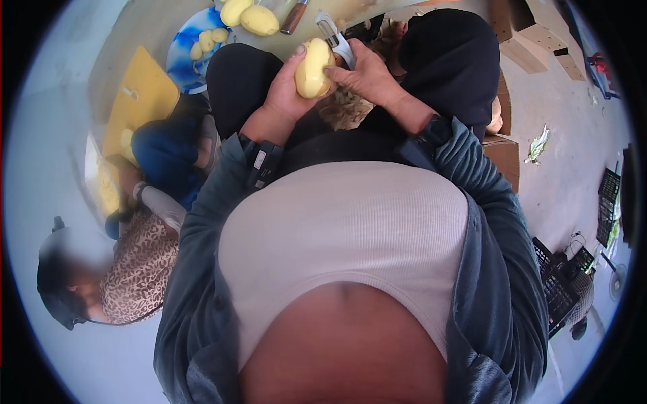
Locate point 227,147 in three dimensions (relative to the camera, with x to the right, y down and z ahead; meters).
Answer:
(-0.136, -0.071, 0.274)

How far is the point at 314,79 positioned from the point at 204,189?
0.23 metres

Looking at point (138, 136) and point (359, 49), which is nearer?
point (359, 49)

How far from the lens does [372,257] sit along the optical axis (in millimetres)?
142

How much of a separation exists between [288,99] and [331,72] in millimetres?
77

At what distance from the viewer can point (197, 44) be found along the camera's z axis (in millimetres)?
584

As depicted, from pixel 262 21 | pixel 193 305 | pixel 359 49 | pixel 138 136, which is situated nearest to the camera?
pixel 193 305

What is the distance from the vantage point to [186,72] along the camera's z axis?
0.62 meters

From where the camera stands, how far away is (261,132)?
0.932 ft

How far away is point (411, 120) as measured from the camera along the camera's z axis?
0.24 metres

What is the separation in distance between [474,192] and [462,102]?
12.5 cm

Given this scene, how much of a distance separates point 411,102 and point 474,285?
0.747 feet

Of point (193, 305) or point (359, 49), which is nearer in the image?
point (193, 305)

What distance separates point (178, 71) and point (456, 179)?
3.202 ft

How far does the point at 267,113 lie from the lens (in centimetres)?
28.6

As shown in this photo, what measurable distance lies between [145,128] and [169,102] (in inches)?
4.89

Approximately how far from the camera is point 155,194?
42.5 centimetres

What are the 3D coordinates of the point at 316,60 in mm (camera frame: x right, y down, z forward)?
(-5, -201, 260)

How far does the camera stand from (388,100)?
0.24 meters

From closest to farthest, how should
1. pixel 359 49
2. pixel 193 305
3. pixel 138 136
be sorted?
pixel 193 305, pixel 359 49, pixel 138 136

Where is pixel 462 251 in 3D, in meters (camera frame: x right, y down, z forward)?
(0.112, 0.044, 0.131)

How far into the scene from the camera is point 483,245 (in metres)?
0.14
